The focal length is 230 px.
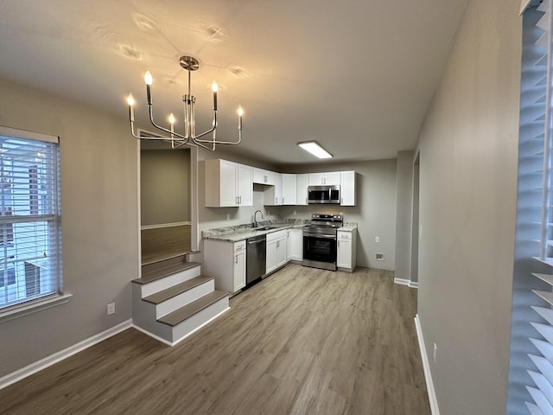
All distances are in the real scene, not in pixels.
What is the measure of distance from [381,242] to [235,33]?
197 inches

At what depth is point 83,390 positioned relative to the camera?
191 centimetres

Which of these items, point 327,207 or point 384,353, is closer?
point 384,353

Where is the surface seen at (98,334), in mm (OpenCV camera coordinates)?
(-1987, 1410, 2547)

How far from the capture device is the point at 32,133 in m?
2.07

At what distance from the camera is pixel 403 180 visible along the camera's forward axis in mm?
4324

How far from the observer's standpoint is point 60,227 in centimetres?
227

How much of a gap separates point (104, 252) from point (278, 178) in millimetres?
3873

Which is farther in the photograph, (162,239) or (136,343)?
(162,239)

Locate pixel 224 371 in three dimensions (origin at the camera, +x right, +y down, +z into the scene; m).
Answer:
(-0.48, 1.52, 2.12)

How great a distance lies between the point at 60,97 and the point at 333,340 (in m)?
3.77

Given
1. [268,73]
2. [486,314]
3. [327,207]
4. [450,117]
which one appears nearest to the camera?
[486,314]

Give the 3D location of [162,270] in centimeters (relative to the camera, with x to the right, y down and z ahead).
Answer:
(-164, 90, 329)

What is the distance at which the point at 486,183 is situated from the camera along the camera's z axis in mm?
866

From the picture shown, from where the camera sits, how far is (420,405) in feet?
5.80

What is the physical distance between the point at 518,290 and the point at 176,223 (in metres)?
5.64

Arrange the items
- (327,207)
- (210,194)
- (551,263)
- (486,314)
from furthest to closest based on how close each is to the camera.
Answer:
(327,207)
(210,194)
(486,314)
(551,263)

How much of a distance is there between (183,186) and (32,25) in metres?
4.12

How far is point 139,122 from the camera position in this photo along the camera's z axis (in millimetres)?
2887

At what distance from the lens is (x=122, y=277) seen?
2789 mm

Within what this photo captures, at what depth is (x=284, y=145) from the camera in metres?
3.94

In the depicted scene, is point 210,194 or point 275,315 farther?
point 210,194

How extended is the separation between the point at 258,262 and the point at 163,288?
1718 mm
